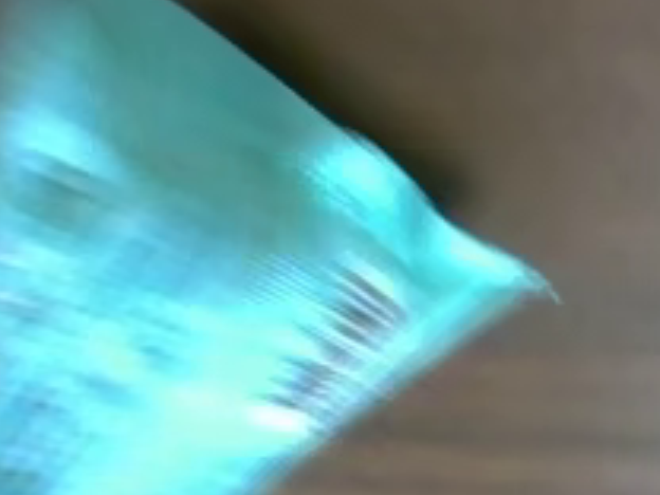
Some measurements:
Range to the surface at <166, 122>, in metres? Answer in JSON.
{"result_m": 0.144}

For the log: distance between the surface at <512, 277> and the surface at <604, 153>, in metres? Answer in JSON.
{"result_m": 0.026}

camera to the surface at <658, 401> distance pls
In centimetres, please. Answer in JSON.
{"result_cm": 18.8}

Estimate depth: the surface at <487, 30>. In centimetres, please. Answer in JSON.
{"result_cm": 16.9}

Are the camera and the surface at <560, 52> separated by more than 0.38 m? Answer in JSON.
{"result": false}

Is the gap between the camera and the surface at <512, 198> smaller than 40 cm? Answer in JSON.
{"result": true}

